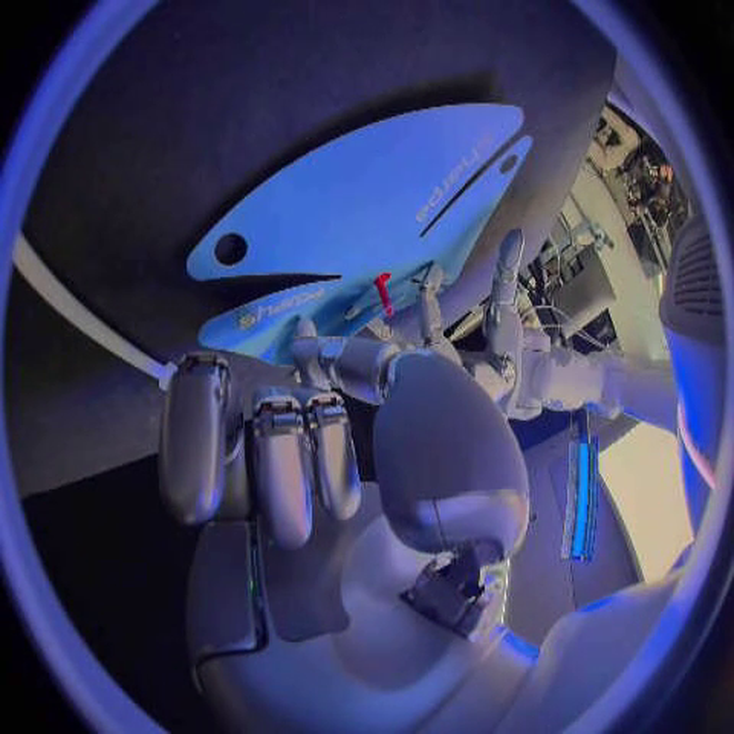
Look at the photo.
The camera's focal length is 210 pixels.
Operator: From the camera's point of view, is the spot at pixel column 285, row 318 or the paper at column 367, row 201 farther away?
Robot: spot at pixel column 285, row 318
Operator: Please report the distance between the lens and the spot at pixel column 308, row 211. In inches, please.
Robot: 3.5
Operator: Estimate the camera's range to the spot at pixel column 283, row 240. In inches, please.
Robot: 3.7
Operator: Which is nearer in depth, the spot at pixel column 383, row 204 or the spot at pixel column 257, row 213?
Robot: spot at pixel column 257, row 213
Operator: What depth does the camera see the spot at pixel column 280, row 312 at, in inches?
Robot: 5.5
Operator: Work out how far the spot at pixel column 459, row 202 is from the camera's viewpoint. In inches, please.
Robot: 5.4
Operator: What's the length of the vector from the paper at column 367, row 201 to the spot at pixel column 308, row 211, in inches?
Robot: 1.4
